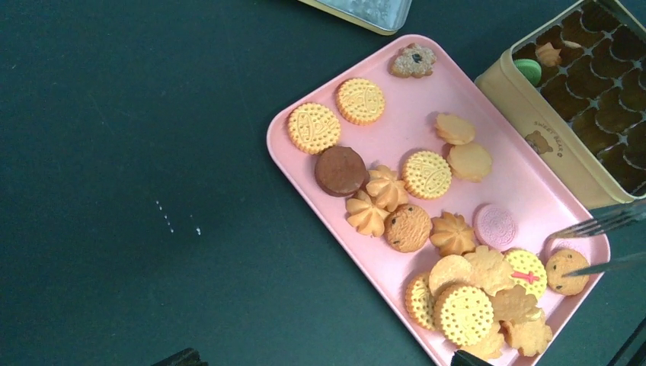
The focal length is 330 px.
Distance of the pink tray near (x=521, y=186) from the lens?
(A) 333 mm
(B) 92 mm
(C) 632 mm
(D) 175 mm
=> A
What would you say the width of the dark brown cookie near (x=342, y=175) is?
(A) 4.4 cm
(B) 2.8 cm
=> A
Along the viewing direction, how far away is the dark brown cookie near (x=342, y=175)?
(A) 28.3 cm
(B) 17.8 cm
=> A
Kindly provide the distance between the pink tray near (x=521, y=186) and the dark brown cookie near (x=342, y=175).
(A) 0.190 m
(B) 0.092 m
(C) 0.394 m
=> A
